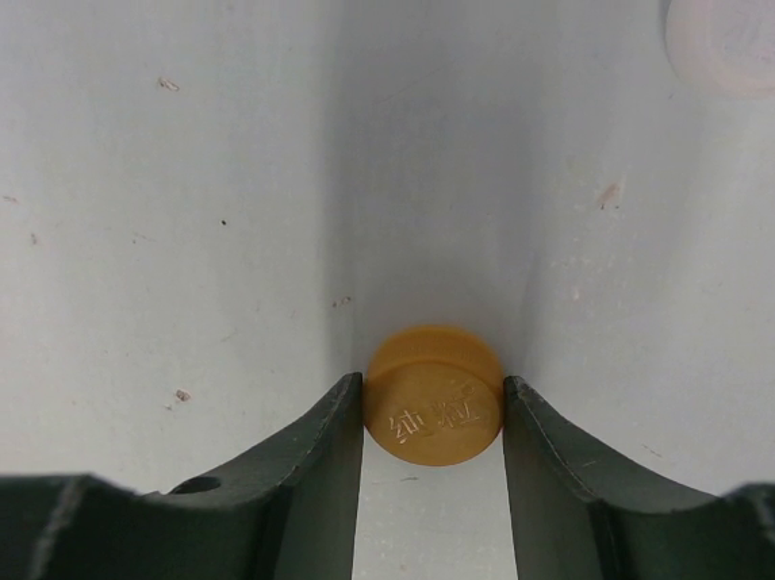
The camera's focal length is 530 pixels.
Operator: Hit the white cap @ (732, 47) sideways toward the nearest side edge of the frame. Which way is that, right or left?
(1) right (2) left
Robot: 1
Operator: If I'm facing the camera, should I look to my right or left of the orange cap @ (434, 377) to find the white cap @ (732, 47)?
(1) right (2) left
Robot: 2
